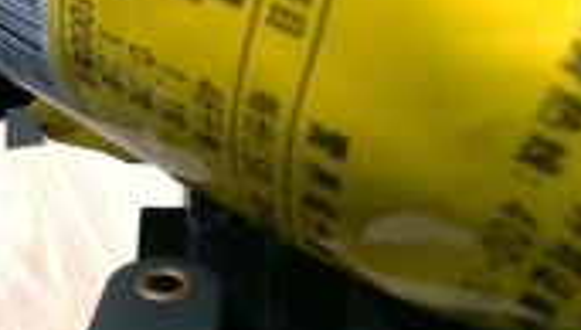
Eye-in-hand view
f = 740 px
Between the point at [310, 212] and the point at [5, 192], the more distant from the lens is the point at [5, 192].
The point at [535, 93] and the point at [310, 212] sit about 2.1cm from each other.
Of the two, the point at [236, 144] and the point at [73, 314], the one nearest the camera is the point at [236, 144].
Measured from the camera, the point at [535, 93] is 5.0cm away.
Along the camera's viewing axis, the point at [130, 11] is 6.0cm out.
